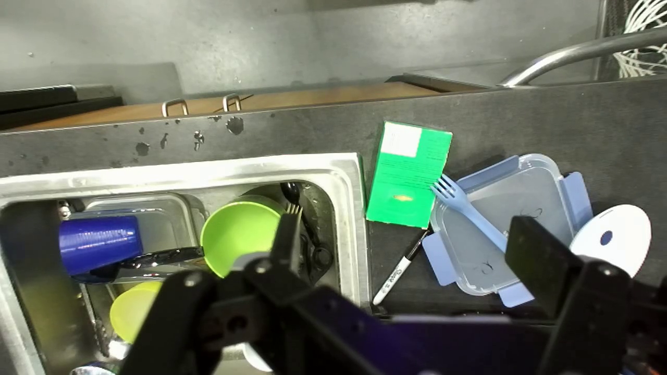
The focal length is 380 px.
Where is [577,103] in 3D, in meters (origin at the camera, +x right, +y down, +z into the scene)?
(0.289, -0.100, 0.454)

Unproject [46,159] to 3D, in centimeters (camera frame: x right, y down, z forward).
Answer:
(-36.4, -3.6, 48.4)

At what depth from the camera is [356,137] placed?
1.542ft

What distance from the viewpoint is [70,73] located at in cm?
124.1

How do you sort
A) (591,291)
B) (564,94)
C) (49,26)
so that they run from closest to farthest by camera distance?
(591,291)
(564,94)
(49,26)

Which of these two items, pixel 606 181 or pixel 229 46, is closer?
pixel 606 181

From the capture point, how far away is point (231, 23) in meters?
1.199

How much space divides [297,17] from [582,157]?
0.972m

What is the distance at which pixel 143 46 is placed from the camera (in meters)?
1.218

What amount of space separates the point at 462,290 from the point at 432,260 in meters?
0.069

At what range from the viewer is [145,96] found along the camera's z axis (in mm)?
1264

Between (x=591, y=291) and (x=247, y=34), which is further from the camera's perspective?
(x=247, y=34)

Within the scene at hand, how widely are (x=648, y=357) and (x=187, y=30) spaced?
134.1cm

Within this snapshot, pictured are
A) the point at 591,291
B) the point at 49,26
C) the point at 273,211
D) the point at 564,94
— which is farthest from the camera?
the point at 49,26

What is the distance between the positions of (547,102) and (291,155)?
314 mm

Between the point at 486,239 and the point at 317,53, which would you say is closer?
the point at 486,239

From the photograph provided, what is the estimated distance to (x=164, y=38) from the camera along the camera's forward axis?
3.973 ft

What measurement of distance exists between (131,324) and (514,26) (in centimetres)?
130.2

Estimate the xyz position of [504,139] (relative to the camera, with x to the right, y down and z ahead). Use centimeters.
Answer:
(20.9, -5.9, 46.8)

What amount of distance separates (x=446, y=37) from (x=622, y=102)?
85.2 centimetres

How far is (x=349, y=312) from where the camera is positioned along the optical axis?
0.088 m

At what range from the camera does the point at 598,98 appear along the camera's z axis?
17.81 inches

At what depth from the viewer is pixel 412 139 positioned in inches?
17.73
